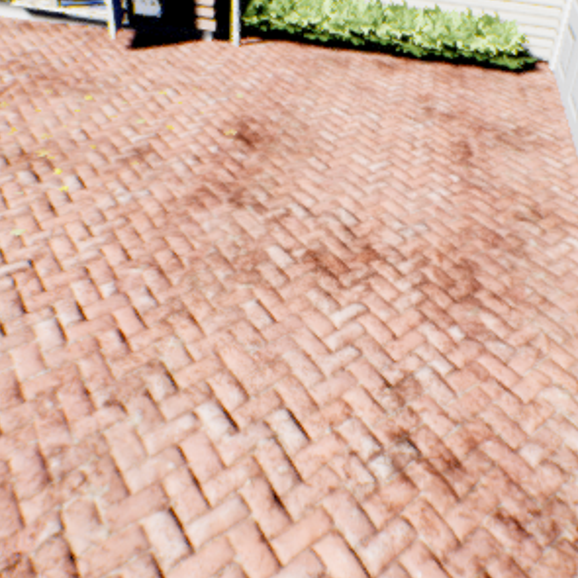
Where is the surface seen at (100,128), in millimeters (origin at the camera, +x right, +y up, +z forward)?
(-2083, 1859, 7330)

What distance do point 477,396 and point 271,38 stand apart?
803cm

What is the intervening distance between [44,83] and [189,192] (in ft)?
11.6

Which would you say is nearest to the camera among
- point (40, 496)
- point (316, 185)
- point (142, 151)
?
point (40, 496)

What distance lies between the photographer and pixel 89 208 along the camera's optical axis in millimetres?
5972

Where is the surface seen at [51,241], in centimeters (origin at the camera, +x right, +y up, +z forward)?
(-193, 43, 555)

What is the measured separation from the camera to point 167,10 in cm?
980

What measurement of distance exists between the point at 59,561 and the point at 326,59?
7.98 metres

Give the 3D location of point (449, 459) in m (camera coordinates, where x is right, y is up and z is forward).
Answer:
(0.98, -1.00, 3.77)

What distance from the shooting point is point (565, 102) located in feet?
25.9

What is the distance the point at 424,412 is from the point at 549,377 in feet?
3.21

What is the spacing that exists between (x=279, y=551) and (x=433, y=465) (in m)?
1.00

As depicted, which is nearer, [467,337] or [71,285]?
[467,337]

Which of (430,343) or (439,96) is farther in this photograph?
(439,96)

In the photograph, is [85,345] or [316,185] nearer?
[85,345]

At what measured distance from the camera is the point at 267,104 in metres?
7.99

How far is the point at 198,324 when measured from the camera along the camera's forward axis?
15.5ft

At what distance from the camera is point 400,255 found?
539 cm

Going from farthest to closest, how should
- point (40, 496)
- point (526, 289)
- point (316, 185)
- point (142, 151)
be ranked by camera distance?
point (142, 151) → point (316, 185) → point (526, 289) → point (40, 496)

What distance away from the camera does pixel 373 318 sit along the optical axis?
4.76 meters

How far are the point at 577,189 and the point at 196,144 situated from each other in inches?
166

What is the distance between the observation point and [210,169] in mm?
6594

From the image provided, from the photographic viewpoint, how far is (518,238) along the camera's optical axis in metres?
5.60
